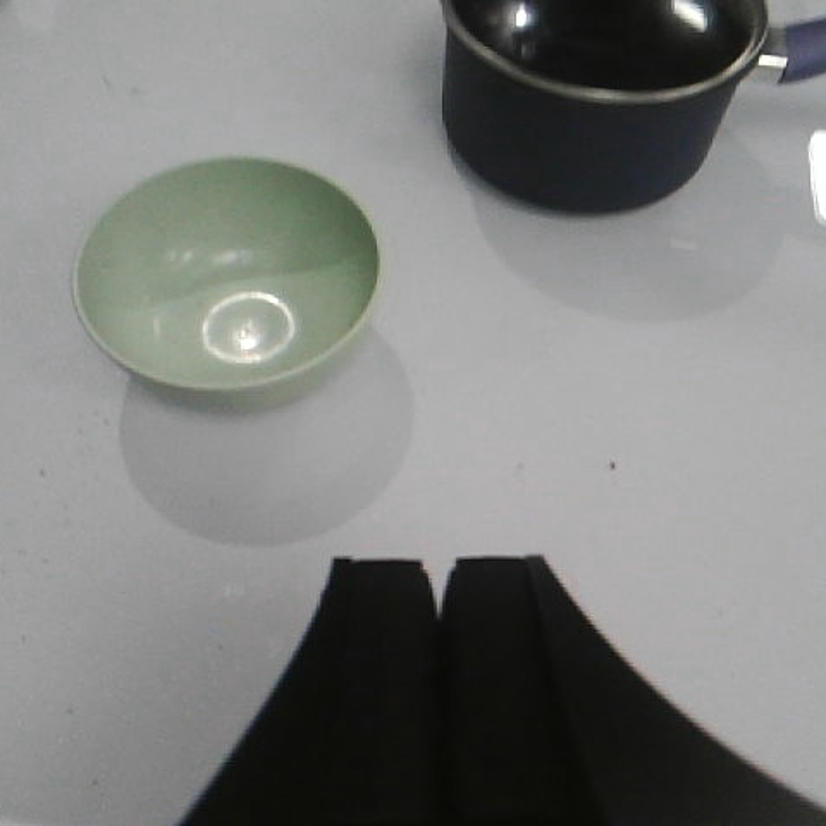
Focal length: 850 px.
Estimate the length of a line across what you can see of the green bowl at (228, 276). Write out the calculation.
Real size ≈ 13.3 cm
Opposite edges: (79, 264), (377, 285)
Size in the image = √((377 − 79)² + (285 − 264)²) = 299 px
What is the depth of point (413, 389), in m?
0.413
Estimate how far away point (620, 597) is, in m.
0.363
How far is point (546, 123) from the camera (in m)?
0.422
